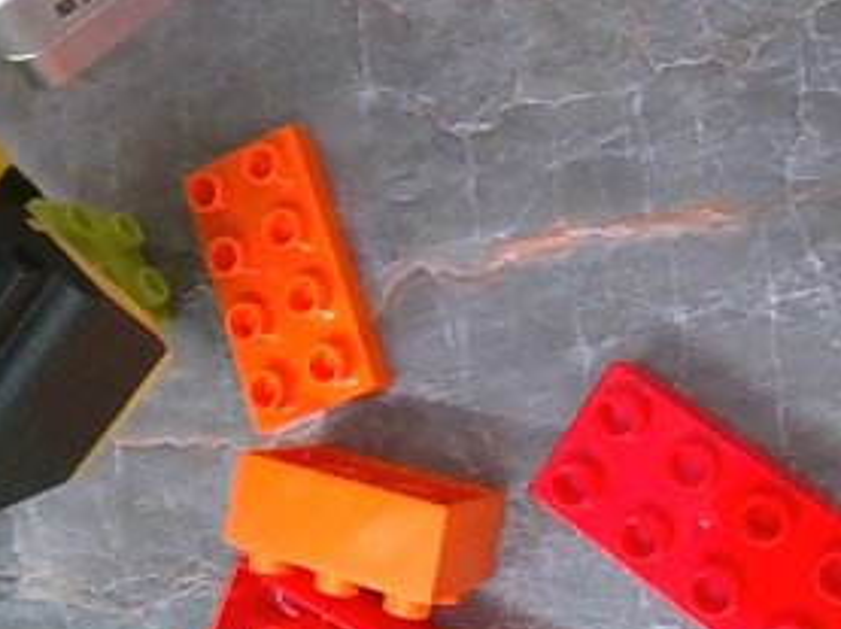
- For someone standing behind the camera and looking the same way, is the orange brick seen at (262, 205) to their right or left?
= left
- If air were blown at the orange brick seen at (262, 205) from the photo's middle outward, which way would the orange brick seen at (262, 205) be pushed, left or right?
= left
